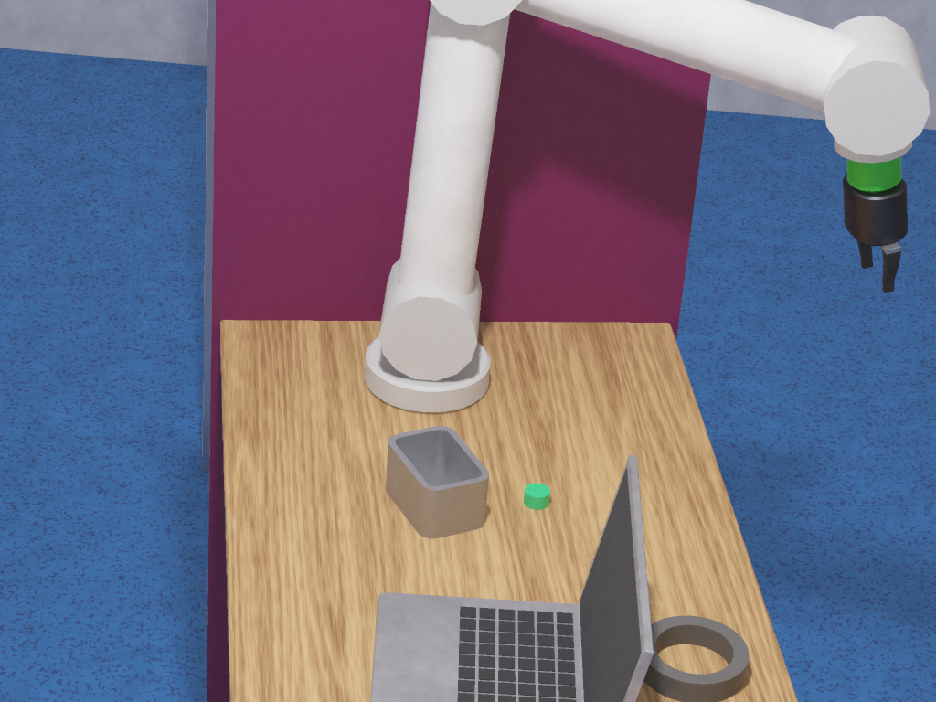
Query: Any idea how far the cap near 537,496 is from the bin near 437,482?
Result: Approx. 0.11m.
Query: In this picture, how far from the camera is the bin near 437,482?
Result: Approx. 2.57m.
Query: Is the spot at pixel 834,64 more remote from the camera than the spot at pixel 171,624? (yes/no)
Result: No.
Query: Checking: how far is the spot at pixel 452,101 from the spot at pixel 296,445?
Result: Approx. 0.41m.
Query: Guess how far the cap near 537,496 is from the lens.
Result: Approx. 2.54m.
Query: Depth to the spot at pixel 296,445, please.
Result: Approx. 2.62m.
